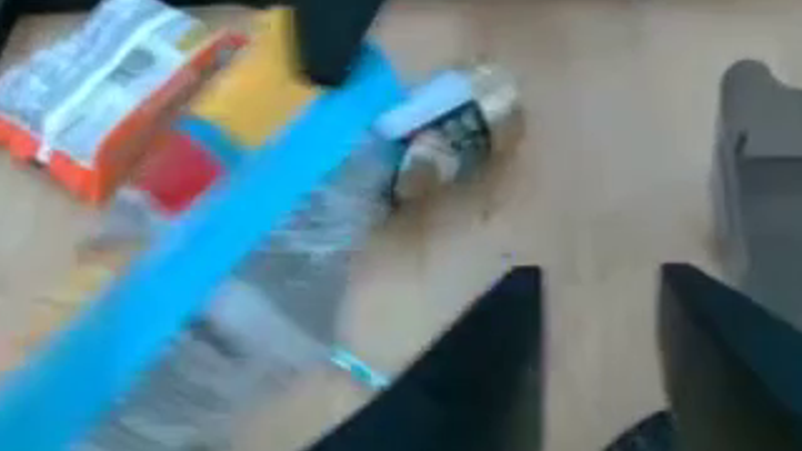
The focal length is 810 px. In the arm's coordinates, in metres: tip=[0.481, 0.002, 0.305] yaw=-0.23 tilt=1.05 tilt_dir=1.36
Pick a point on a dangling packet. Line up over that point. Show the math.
Dangling packet: at (214, 279)
Where the gripper would land: below the image
Gap right in the image ≈ -0.075 m
Gap up in the image ≈ 0.033 m
Image right, in the arm's axes = (cos(yaw), sin(yaw)) = (cos(-0.23), sin(-0.23)) = (0.974, -0.228)
Image up, in the arm's axes = (-sin(yaw), cos(yaw)) = (0.228, 0.974)
Move = gap right × image right + gap up × image up = -0.075 × (0.974, -0.228) + 0.033 × (0.228, 0.974) = (-0.066, 0.049) m
New position = tip + move = (0.481, 0.002) + (-0.066, 0.049) = (0.415, 0.051) m
Distance to move = √((-0.066)² + 0.049²) = 0.082 m
Lined up to begin with (within 0.02 m)? 0.082 ≥ 0.02, so no
